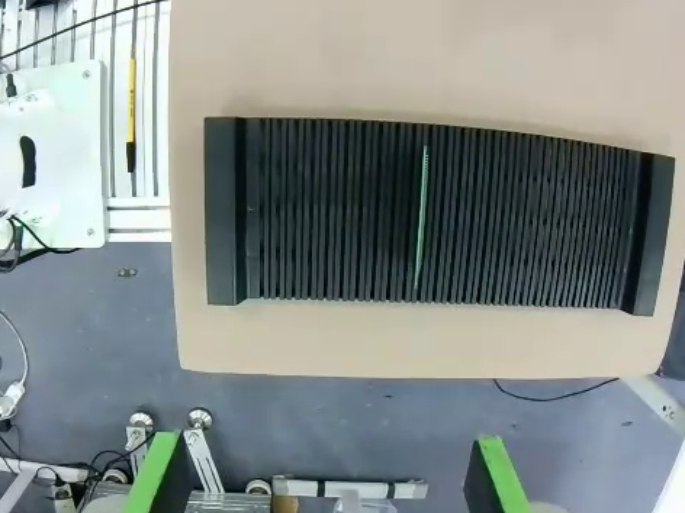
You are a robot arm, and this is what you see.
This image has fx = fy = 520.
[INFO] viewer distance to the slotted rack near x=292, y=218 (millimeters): 494
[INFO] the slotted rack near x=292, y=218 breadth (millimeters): 179
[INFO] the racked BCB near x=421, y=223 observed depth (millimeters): 497
